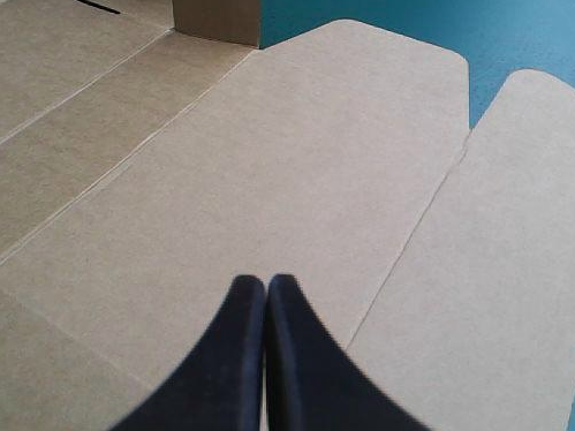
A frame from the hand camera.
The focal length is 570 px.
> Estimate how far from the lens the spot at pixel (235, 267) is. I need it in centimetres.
32.8 cm
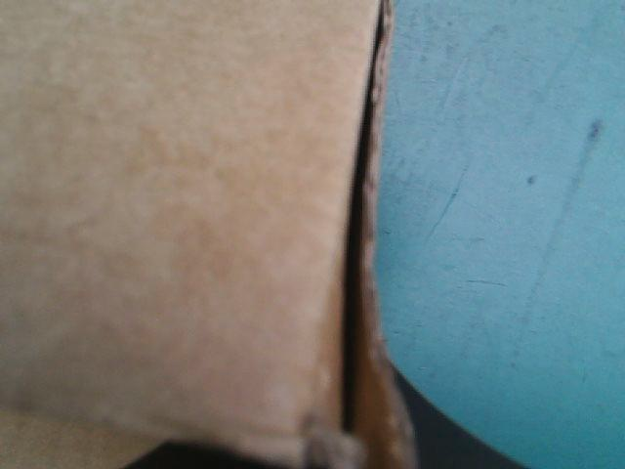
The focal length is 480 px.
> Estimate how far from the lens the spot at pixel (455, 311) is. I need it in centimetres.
24.2 cm
